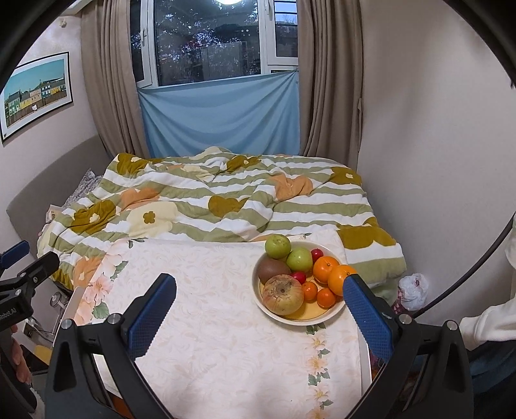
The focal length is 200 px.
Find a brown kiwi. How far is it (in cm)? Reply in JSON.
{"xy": [272, 270], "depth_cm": 37.2}
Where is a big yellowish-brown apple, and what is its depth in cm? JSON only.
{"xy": [283, 294], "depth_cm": 30.6}
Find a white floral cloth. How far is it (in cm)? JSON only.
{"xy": [226, 338], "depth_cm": 30.8}
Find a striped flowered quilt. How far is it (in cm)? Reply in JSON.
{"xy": [210, 193], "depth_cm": 92.5}
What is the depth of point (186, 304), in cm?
36.2
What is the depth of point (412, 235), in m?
0.693
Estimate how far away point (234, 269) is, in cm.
42.9
